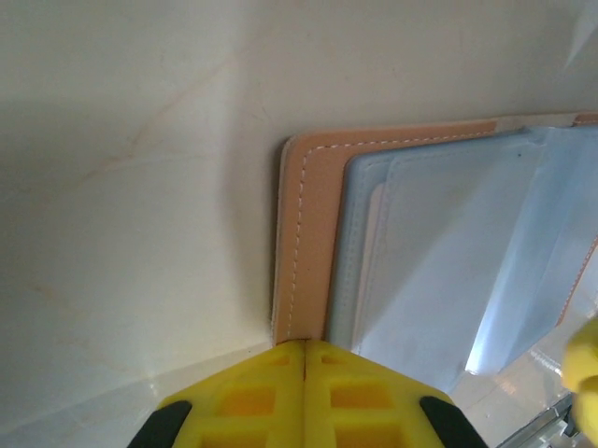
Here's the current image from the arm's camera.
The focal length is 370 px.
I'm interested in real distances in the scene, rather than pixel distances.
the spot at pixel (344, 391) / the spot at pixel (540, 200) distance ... 10 centimetres
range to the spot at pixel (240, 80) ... 6 centimetres
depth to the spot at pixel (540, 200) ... 13 centimetres
